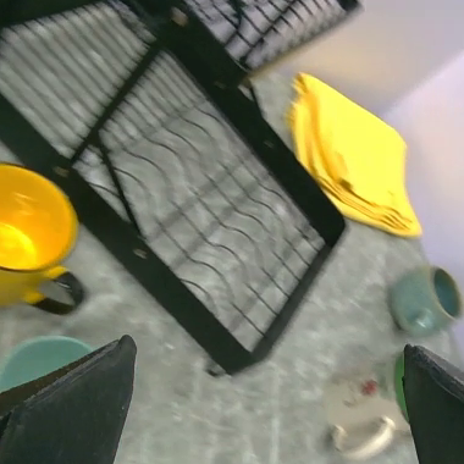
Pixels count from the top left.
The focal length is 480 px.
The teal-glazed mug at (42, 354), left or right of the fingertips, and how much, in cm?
17.9 cm left
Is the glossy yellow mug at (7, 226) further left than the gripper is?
yep
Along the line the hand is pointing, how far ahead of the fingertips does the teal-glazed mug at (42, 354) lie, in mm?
110 mm
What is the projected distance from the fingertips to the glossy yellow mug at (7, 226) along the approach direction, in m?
0.213 m
